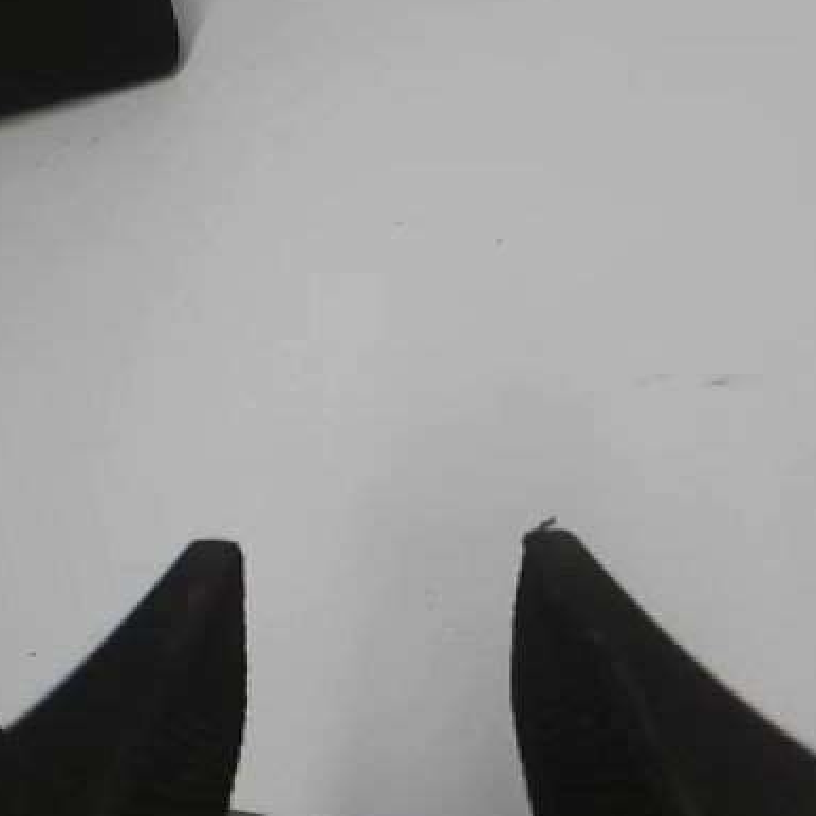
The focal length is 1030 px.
[request] By how much, and which way, is the bag at <34, 20> off to the side of the gripper in inches? Number only. Use signs: + is right.
[reply] -5.4
[request] camera to the bag at <34, 20> distance pls
In inches, please. Number only.
[reply] 16.8
